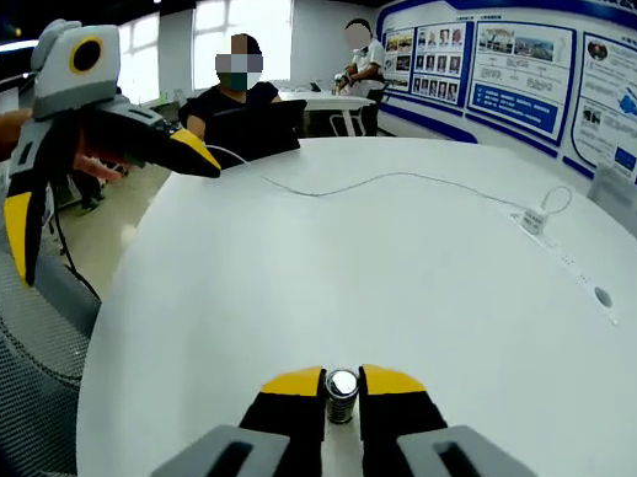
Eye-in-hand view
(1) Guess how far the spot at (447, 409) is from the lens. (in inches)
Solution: 5.1 inches.
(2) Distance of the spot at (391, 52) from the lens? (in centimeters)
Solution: I'd say 318.2 centimeters.
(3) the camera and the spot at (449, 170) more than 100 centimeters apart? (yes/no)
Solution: no
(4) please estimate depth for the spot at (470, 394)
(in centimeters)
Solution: Depth: 13.5 centimeters.
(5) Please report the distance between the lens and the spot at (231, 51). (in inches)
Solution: Around 28.6 inches.
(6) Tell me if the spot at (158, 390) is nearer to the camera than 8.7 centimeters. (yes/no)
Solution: no
